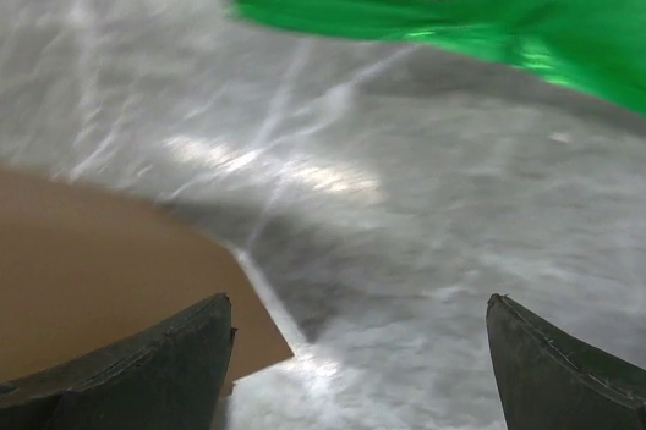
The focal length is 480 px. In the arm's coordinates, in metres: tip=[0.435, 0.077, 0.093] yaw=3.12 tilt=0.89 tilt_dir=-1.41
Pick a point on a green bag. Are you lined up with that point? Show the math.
Green bag: at (639, 32)
Spot straight below the gripper: (401, 285)
Gap right in the picture ≈ 0.085 m
Gap up in the picture ≈ 0.086 m
Picture right, in the arm's axes = (cos(yaw), sin(yaw)) = (cos(3.12), sin(3.12)) = (-1.000, 0.022)
Picture up, in the arm's axes = (-sin(yaw), cos(yaw)) = (-0.022, -1.000)
Move = gap right × picture right + gap up × picture up = 0.085 × (-1.000, 0.022) + 0.086 × (-0.022, -1.000) = (-0.087, -0.084) m
New position = tip + move = (0.435, 0.077) + (-0.087, -0.084) = (0.348, -0.007) m
Length of the move = √((-0.087)² + (-0.084)²) = 0.121 m
Lined up (within 0.02 m)? 0.121 ≥ 0.02, so no
